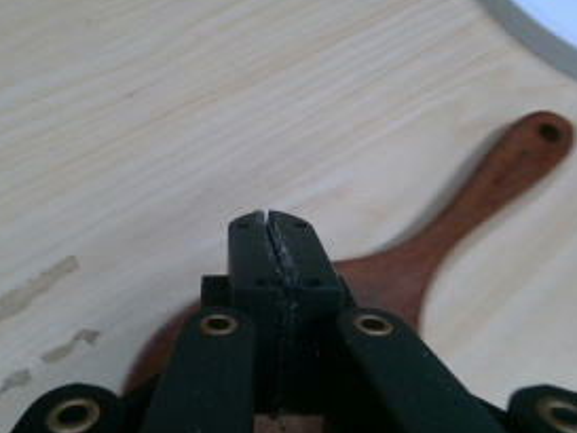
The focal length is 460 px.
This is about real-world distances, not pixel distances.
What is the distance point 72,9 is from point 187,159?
0.362ft

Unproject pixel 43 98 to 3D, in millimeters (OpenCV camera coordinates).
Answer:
(-105, -51, 184)

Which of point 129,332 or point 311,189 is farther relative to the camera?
point 311,189

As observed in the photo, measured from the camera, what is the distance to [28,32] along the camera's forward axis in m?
0.203

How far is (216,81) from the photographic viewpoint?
0.205m

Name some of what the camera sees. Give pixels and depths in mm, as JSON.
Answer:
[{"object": "spoon", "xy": [476, 195], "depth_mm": 177}]

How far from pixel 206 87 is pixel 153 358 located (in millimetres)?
120

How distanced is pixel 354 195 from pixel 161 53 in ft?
0.363

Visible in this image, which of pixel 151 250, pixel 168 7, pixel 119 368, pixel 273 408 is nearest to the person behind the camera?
pixel 273 408

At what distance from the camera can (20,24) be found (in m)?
0.206

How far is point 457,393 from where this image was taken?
0.196 feet

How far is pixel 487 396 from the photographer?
0.154 meters

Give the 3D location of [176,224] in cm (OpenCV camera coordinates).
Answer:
(-4.1, 0.3, 16.4)

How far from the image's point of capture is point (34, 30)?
20.4 centimetres

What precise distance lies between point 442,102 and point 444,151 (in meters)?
0.028

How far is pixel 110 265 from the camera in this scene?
0.152 m

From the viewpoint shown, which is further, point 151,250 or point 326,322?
point 151,250

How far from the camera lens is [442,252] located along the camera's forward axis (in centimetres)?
16.4
